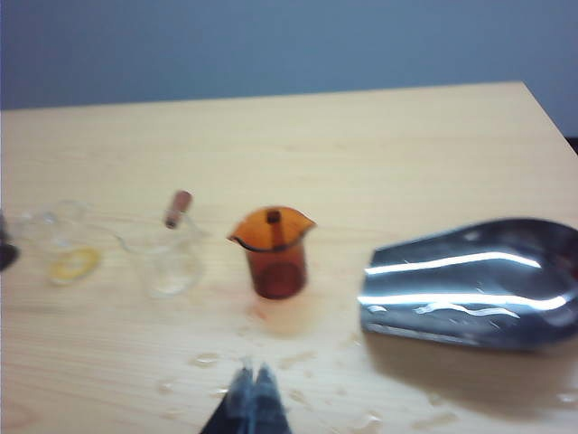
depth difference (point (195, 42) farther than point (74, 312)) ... 0.332 m
